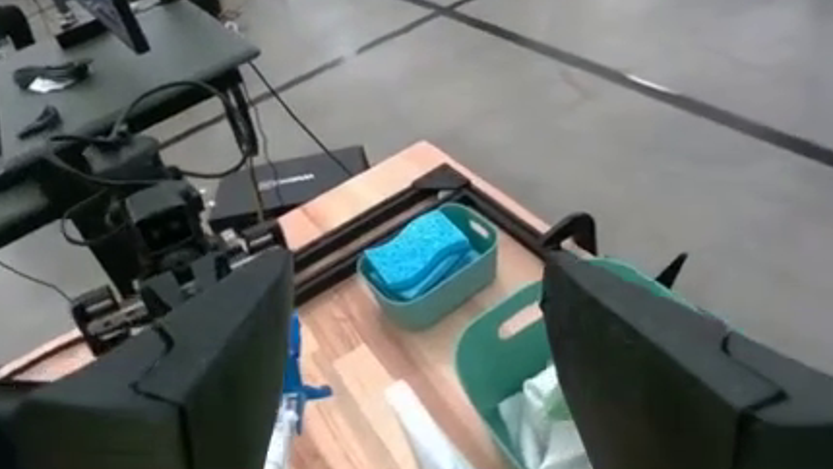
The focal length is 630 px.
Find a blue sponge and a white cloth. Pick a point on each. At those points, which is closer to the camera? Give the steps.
Blue sponge: pixel (427, 250), depth ~ 70.4 cm
White cloth: pixel (539, 425), depth ~ 51.0 cm
Compare the depths: 51.0 < 70.4
Closer: white cloth
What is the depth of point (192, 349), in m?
0.069
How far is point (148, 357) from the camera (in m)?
0.067
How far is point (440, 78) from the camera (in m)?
2.930
